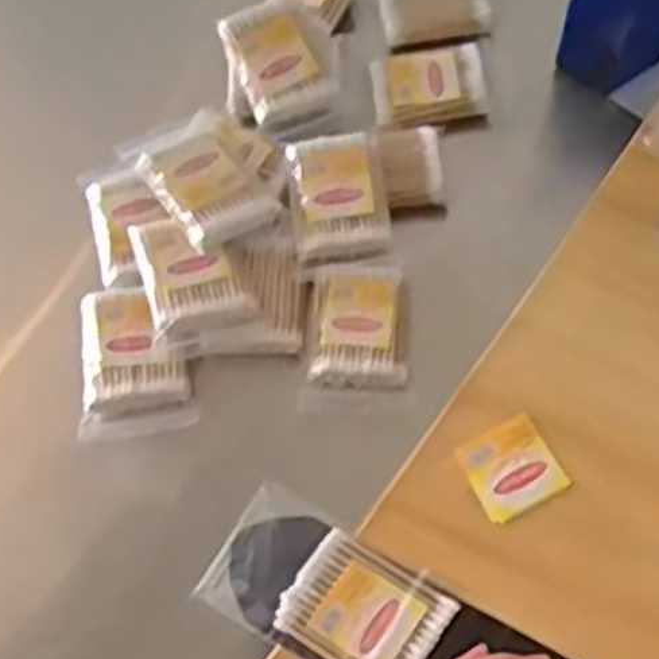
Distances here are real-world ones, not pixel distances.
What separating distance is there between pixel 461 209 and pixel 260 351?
161 mm

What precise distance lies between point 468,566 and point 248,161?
0.297m

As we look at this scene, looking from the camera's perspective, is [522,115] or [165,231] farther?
[522,115]

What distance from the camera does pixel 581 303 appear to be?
54.5cm

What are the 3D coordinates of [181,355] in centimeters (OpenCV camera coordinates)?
(-8.4, 1.5, 58.9)

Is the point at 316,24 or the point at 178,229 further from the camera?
the point at 316,24

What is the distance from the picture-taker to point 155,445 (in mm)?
573

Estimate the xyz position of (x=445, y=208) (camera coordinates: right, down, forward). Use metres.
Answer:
(0.073, -0.075, 0.647)

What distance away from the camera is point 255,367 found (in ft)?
1.943

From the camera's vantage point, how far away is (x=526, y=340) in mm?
538

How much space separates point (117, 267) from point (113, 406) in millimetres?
89

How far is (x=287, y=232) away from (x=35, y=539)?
0.229 m

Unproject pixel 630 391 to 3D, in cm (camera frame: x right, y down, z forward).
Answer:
(15.3, 3.1, 51.6)

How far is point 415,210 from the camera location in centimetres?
63.5

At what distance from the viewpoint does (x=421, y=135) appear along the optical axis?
0.645 metres

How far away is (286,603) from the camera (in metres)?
0.476

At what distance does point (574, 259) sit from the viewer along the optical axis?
1.835 ft

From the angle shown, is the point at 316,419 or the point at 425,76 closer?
the point at 316,419

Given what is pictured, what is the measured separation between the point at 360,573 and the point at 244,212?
0.231 metres

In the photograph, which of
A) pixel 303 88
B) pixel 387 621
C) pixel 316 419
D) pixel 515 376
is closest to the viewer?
pixel 387 621

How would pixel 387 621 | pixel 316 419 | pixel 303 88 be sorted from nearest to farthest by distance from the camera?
pixel 387 621 → pixel 316 419 → pixel 303 88

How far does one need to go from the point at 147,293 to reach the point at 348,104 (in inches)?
7.31

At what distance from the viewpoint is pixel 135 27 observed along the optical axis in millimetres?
1064
